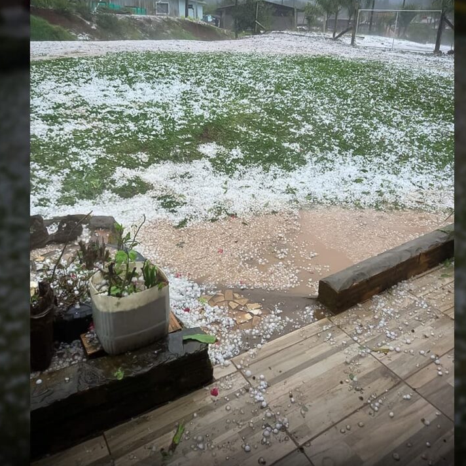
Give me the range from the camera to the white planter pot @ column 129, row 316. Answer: 154.9 cm
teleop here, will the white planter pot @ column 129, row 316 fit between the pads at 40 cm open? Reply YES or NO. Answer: YES
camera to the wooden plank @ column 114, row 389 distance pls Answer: 150.7 cm
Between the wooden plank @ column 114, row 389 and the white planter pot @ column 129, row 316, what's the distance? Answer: 21.9 cm
